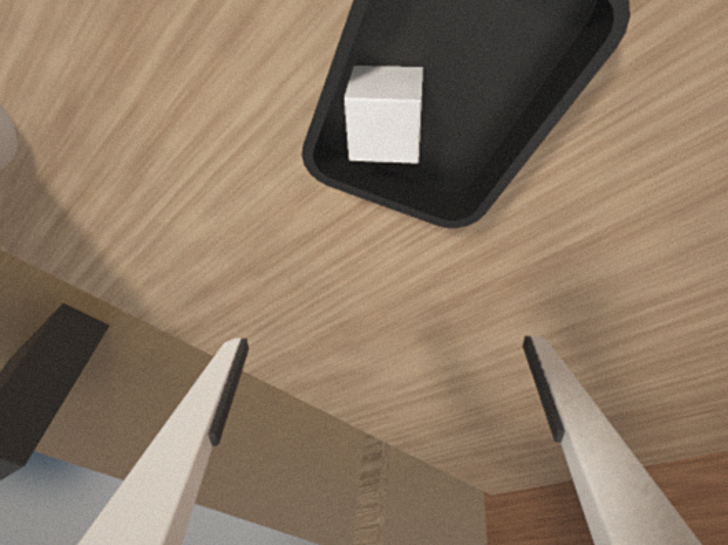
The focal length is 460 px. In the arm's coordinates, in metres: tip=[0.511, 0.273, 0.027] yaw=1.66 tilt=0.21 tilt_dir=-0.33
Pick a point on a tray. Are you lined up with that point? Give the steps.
Tray: at (469, 47)
Where the gripper would land: (405, 121)
Error right in the image: about 0.027 m
Error up in the image: about 0.020 m
Image right, in the arm's axes = (cos(yaw), sin(yaw)) = (cos(1.66), sin(1.66)) = (-0.089, 0.996)
Image up, in the arm's axes = (-sin(yaw), cos(yaw)) = (-0.996, -0.089)
Move = error right * image right + error up * image up = 0.027 * (-0.089, 0.996) + 0.020 * (-0.996, -0.089) = (-0.022, 0.025) m
Goal = tip + move = (0.511, 0.273) + (-0.022, 0.025) = (0.489, 0.298) m
Distance to move = sqrt((-0.022)^2 + 0.025^2) = 0.033 m
Lined up (within 0.02 m)? 0.033 >= 0.02, so no
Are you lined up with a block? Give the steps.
Block: at (383, 113)
Where the gripper would land: (405, 121)
Error right in the image: about -0.010 m
Error up in the image: about 0.004 m
Image right, in the arm's axes = (cos(yaw), sin(yaw)) = (cos(1.66), sin(1.66)) = (-0.089, 0.996)
Image up, in the arm's axes = (-sin(yaw), cos(yaw)) = (-0.996, -0.089)
Move = error right * image right + error up * image up = -0.010 * (-0.089, 0.996) + 0.004 * (-0.996, -0.089) = (-0.003, -0.010) m
Goal = tip + move = (0.511, 0.273) + (-0.003, -0.010) = (0.508, 0.263) m
Distance to move = sqrt((-0.003)^2 + (-0.010)^2) = 0.010 m
Lined up (within 0.02 m)? 0.010 < 0.02, so yes
